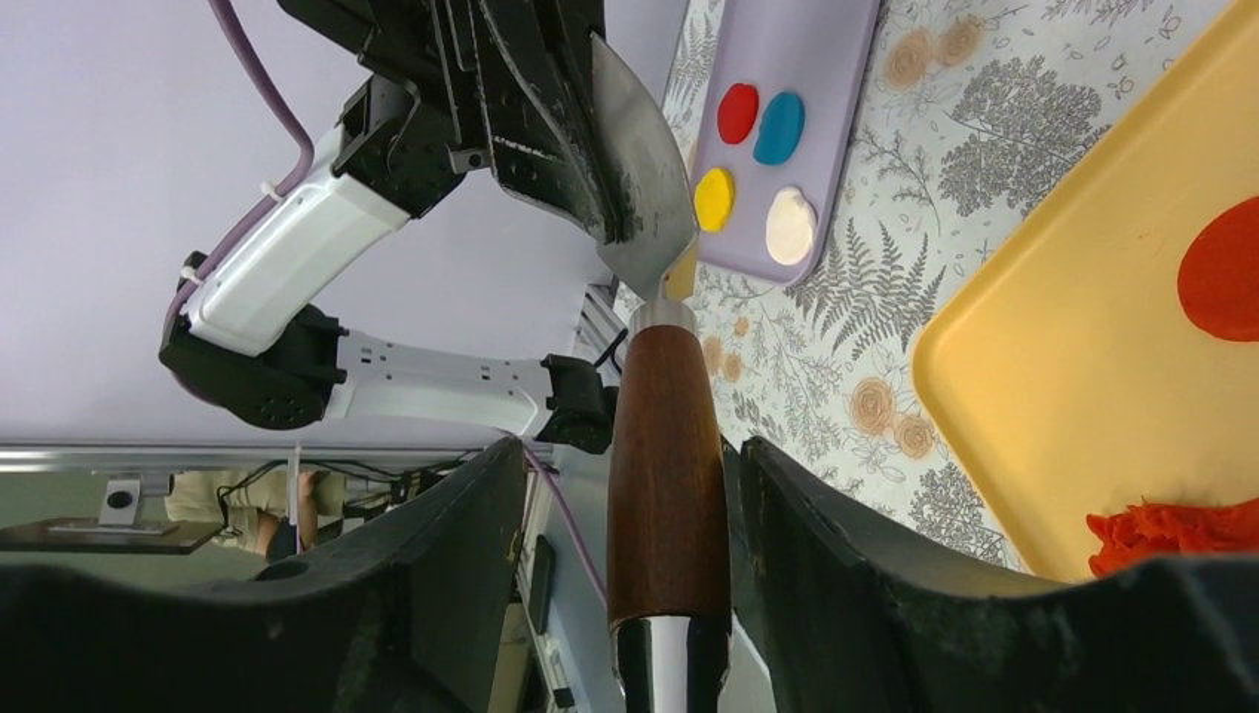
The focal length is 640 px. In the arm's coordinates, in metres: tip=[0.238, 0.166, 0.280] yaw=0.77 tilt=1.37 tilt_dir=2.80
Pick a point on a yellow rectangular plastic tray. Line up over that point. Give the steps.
Yellow rectangular plastic tray: at (1090, 401)
Spot straight below the gripper: (1232, 462)
Error right in the picture ≈ -0.051 m
Error up in the picture ≈ 0.032 m
Picture right, in the arm's axes = (cos(yaw), sin(yaw)) = (cos(0.77), sin(0.77)) = (0.718, 0.696)
Picture up, in the arm's axes = (-sin(yaw), cos(yaw)) = (-0.696, 0.718)
Move = error right × picture right + error up × picture up = -0.051 × (0.718, 0.696) + 0.032 × (-0.696, 0.718) = (-0.059, -0.013) m
Goal = tip + move = (0.238, 0.166) + (-0.059, -0.013) = (0.179, 0.153) m
Length of the move = √((-0.059)² + (-0.013)²) = 0.060 m
Already lined up (within 0.02 m)? 0.060 ≥ 0.02, so no
